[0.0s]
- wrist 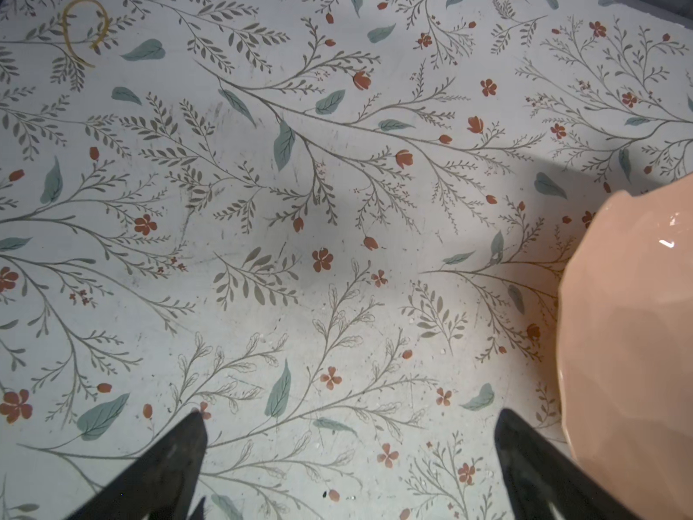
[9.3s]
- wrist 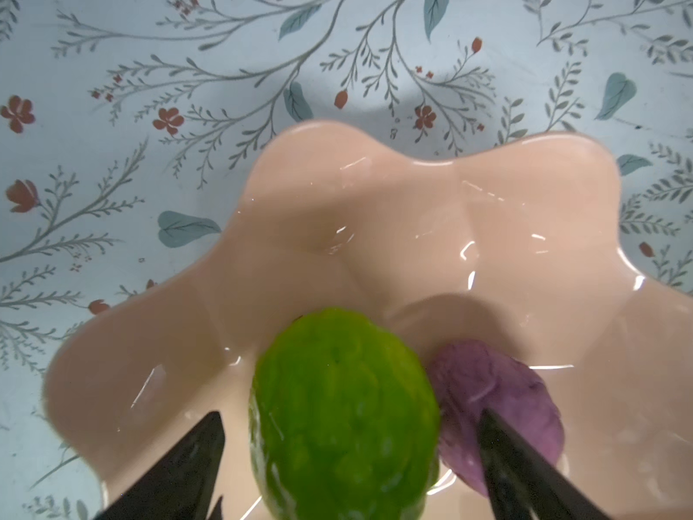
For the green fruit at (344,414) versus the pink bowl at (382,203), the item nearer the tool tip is the green fruit.
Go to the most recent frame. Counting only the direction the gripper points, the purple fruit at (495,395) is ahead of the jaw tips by 0.5in.
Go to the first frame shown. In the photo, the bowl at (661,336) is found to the right of the gripper.
